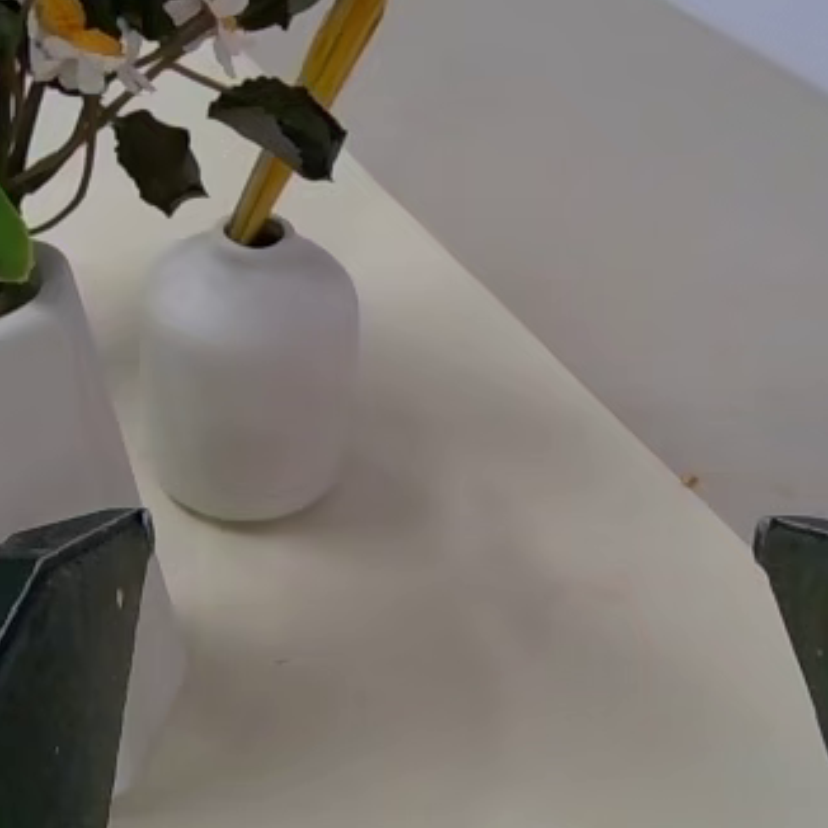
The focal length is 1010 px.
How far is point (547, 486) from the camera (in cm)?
38.7
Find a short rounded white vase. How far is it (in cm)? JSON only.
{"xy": [250, 328], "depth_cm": 29.9}
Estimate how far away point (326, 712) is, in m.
0.299
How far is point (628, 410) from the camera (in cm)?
42.9
